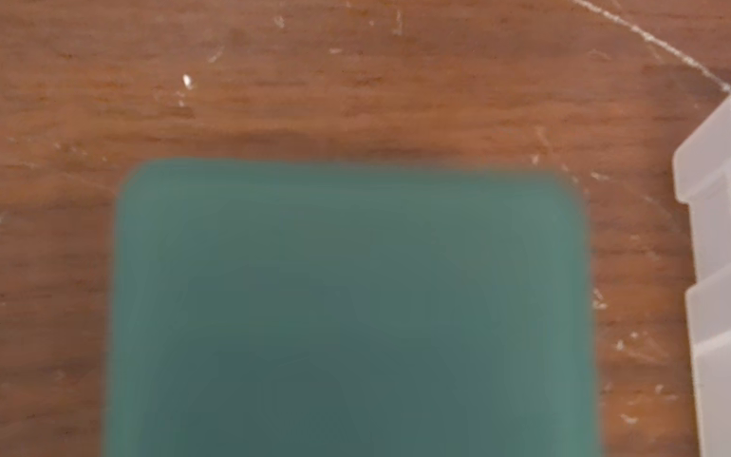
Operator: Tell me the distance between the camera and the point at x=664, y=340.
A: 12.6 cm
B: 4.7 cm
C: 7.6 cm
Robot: A
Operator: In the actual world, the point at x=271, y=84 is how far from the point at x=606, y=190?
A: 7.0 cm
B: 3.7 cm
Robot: A
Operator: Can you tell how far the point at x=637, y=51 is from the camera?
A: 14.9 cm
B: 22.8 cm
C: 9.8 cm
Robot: A
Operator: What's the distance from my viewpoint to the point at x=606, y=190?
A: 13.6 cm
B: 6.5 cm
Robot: A
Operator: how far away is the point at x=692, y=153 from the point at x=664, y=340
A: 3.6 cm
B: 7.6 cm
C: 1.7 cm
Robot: A
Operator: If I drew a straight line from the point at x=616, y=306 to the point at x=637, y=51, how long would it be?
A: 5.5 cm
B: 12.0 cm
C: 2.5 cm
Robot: A
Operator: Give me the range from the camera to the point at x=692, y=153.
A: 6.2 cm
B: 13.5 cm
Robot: B
